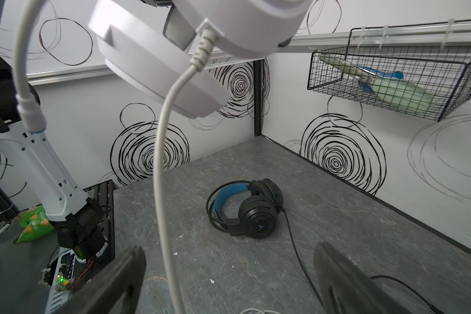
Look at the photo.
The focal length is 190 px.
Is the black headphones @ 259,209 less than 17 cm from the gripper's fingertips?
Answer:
No
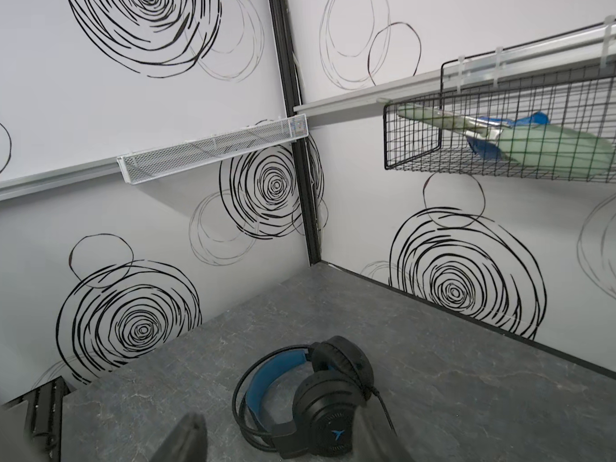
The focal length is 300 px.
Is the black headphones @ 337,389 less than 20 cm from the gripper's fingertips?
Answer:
No
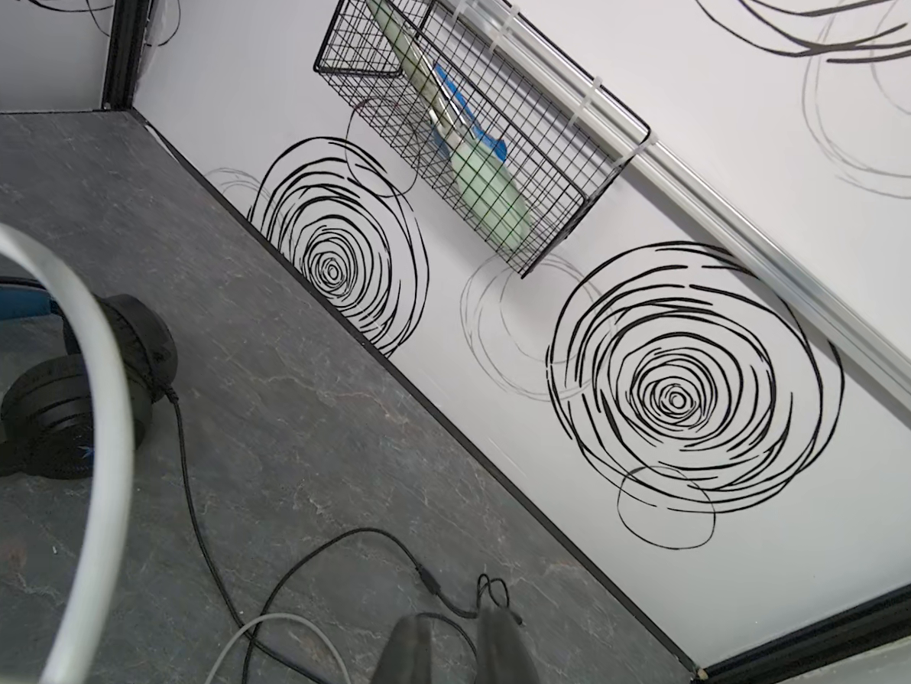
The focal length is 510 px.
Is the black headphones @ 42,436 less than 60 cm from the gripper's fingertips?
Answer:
Yes
